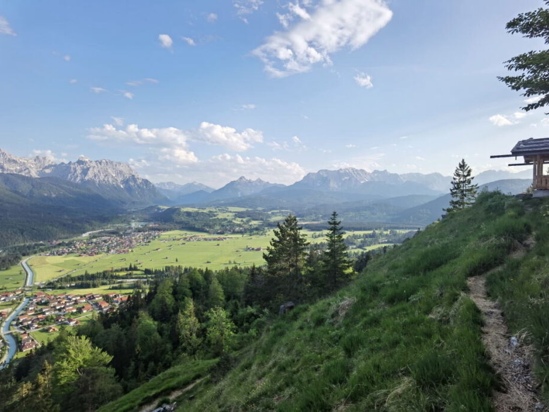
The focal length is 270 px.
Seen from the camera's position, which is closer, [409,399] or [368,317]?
[409,399]

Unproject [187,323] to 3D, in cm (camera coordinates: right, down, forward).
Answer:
(-1446, 1967, 4511)

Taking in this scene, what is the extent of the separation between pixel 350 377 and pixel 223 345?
28.7 meters

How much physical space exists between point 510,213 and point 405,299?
10.6m

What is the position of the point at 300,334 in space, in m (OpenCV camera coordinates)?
(1.01, 4.98, 10.32)

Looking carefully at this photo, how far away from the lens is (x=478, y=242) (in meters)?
11.8

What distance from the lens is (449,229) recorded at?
70.6ft

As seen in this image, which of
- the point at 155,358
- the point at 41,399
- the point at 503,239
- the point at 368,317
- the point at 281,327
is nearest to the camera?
the point at 368,317

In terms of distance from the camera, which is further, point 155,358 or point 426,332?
point 155,358

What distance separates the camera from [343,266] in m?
32.8

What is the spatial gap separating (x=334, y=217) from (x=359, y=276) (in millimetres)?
13827

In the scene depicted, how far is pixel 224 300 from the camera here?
198 feet

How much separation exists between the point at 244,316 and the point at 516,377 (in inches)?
1567

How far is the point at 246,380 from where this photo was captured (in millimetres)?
9763

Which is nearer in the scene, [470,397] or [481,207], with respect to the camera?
[470,397]

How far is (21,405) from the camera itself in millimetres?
27447

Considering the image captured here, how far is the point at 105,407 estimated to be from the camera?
1056 inches

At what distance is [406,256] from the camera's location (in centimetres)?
1799

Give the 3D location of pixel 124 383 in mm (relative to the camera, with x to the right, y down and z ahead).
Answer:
(-21660, 25842, 39503)

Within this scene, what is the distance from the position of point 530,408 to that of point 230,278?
220 ft

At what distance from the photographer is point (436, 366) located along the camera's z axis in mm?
4617

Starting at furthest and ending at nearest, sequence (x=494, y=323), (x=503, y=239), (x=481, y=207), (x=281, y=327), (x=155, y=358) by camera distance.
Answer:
1. (x=155, y=358)
2. (x=481, y=207)
3. (x=281, y=327)
4. (x=503, y=239)
5. (x=494, y=323)

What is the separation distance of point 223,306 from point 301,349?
53.1 m
